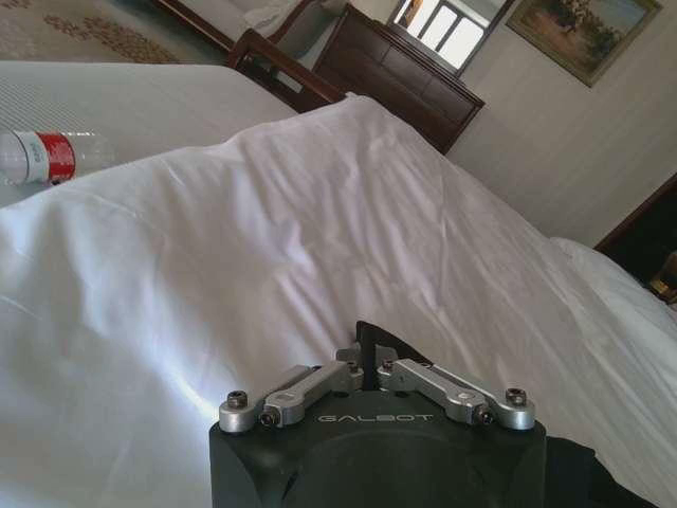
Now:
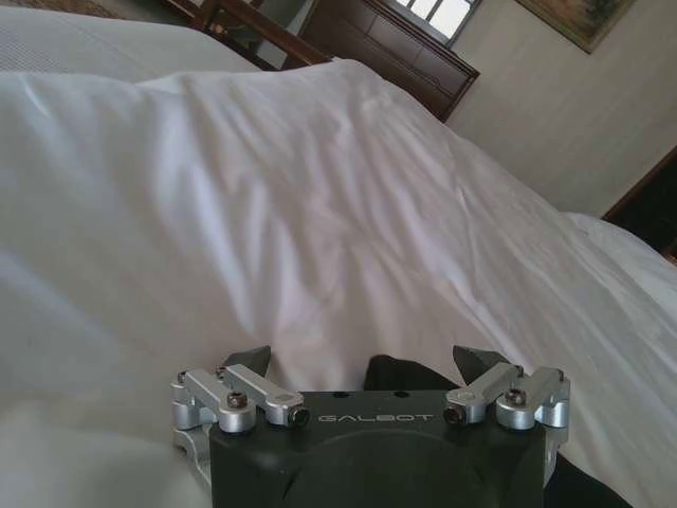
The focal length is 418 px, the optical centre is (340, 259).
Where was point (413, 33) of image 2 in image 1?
[422, 64]
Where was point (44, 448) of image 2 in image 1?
[222, 346]
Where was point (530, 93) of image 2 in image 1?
[533, 122]
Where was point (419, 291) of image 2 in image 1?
[395, 298]
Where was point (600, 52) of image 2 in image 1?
[600, 85]
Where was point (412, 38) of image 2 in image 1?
[421, 69]
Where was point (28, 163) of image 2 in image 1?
[184, 220]
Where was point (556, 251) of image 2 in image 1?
[525, 273]
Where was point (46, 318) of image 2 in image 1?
[209, 297]
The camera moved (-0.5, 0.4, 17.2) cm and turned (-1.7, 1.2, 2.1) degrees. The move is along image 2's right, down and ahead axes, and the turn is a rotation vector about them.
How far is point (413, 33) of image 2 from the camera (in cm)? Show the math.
Same point in image 1: (422, 64)
Lens distortion: small
Corrected for the turn = (422, 64) rotated by (1.7, -1.2, -2.1) degrees = (407, 47)
Disparity in y = 47 - 33 = 14 px
Pixels from centre = 47 - 259 = -212 px
Depth = (focal length × move down - pixels from centre × move ahead) / disparity = (418 × 0.4 - (-212) × 17.2) / 14 = (167.2 - (-3646.4)) / 14 = 3813.6 / 14 = 272.4 cm
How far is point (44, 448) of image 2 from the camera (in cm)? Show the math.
Same point in image 1: (222, 346)
Lens distortion: small
Corrected for the turn = (222, 346) rotated by (1.7, -1.2, -2.1) degrees = (216, 338)
Disparity in x = 216 - 44 = 172 px
Pixels from centre = 216 - 340 = -124 px
Depth = (focal length × move right - pixels from centre × move ahead) / disparity = (418 × (-0.5) - (-124) × 17.2) / 172 = (-209 - (-2132.8)) / 172 = 1923.8 / 172 = 11.2 cm
